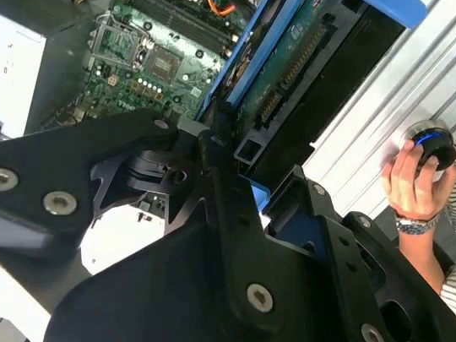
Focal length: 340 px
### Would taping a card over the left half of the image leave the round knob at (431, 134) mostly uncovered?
yes

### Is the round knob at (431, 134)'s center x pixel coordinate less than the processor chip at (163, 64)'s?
no

